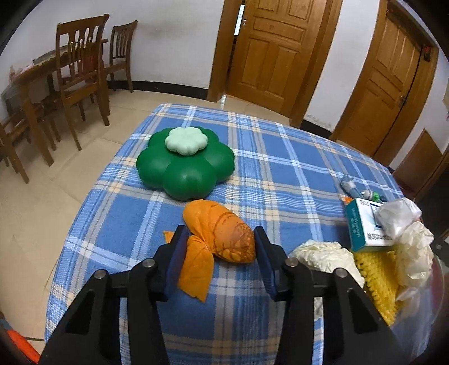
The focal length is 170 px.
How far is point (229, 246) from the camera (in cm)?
10.6
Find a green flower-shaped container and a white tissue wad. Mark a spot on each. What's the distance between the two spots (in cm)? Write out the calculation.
Green flower-shaped container: at (186, 178), depth ~ 13.6 cm
White tissue wad: at (322, 256), depth ~ 9.6 cm
Difference in the image plane ~ 11.1 cm
Depth difference = 13.6 - 9.6 = 4.0 cm
Total distance = sqrt(difference in the image plane**2 + depth difference**2) = sqrt(11.1**2 + 4.0**2) = 11.8 cm
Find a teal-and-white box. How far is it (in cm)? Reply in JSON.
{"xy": [365, 240], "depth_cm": 10.3}
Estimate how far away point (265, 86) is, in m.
1.603
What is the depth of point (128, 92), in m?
1.670
